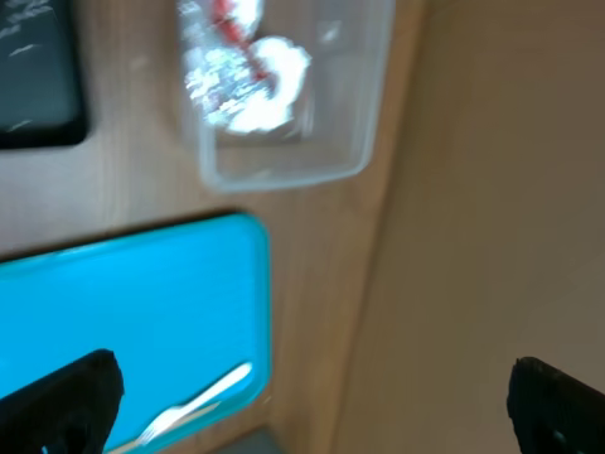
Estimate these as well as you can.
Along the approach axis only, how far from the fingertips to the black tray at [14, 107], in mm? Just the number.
259
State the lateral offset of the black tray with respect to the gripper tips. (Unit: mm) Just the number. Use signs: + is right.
-239
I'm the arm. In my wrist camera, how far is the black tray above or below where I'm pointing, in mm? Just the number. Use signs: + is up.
+17
